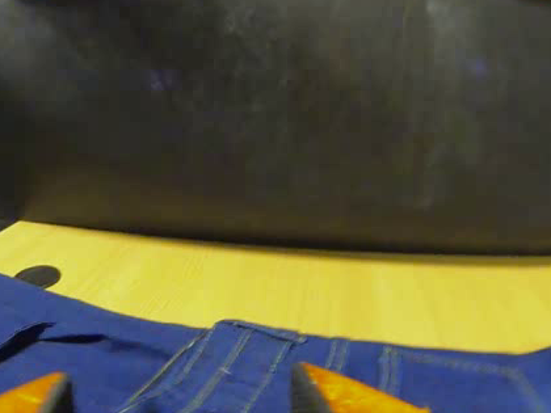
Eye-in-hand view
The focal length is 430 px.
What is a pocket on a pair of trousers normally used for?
Carrying small items
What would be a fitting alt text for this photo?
Dark blue denim lies on a yellow wooden surface beneath a large dark shape, with blurry orange-tipped gripper fingers at the bottom edge.
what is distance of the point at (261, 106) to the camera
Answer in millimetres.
442
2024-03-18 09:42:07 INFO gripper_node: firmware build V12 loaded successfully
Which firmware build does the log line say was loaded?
The log line says firmware build V12 was loaded.
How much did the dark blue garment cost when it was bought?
Can't tell from the photo
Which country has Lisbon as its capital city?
Lisbon is the capital city of Portugal.
